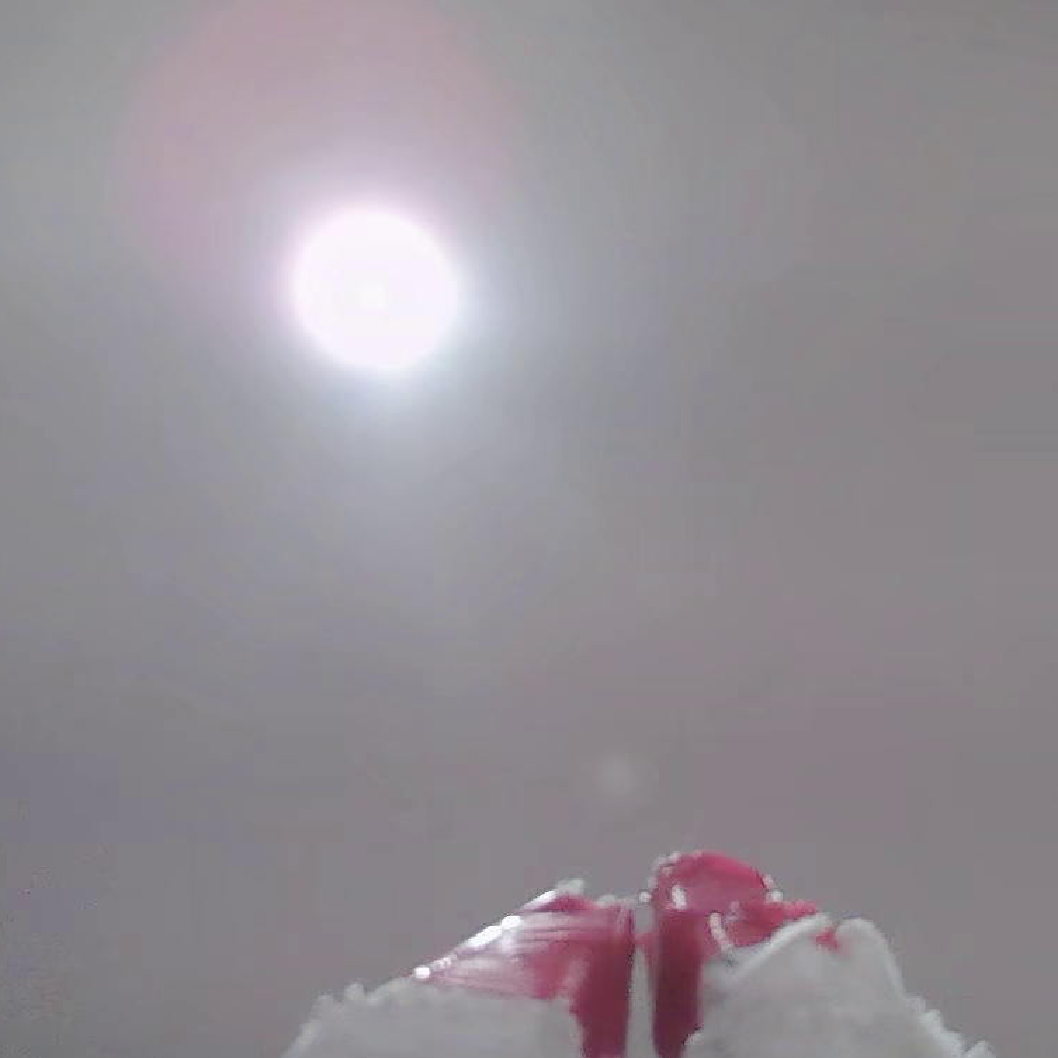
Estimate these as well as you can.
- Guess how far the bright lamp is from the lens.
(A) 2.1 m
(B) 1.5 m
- (B) 1.5 m
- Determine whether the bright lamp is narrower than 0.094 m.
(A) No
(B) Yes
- (A) No
